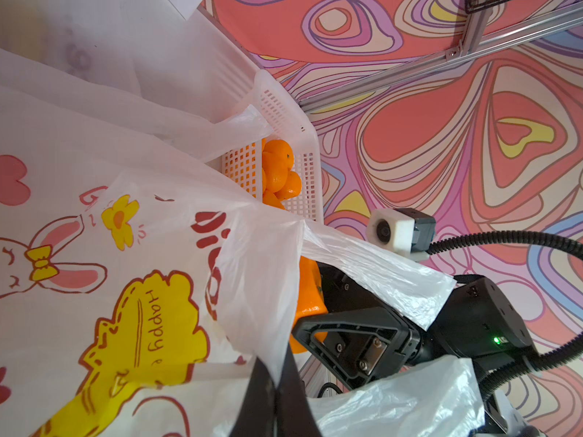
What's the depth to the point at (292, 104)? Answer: 0.468 meters, roughly.
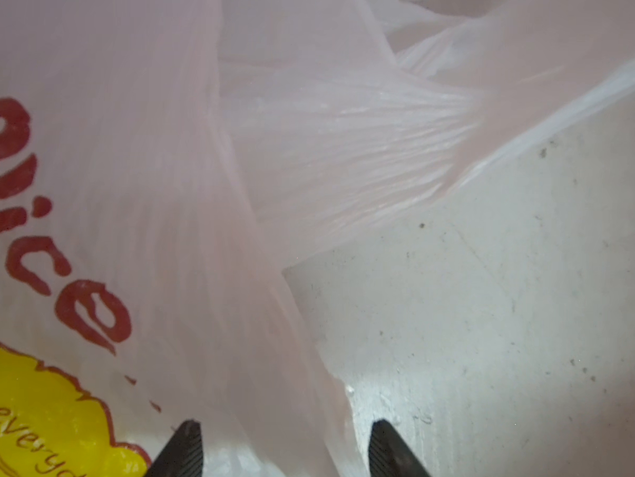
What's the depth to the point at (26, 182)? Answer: 0.098 meters, roughly.
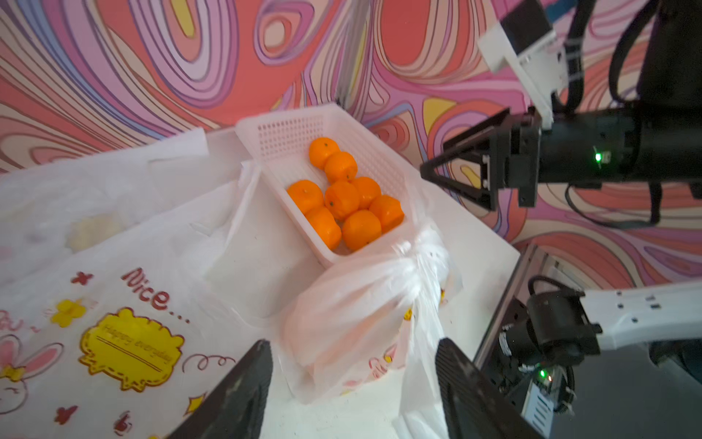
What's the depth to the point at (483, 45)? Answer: 0.211 meters, roughly.
